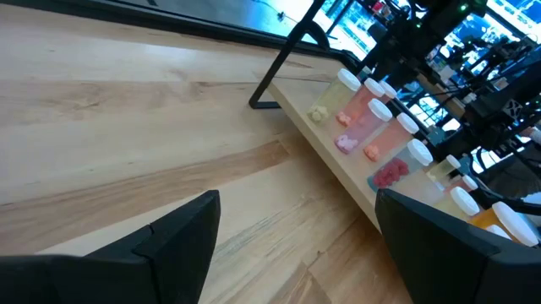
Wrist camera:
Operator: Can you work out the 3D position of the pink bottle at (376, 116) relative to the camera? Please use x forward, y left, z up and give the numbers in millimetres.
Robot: [271, -102, 37]
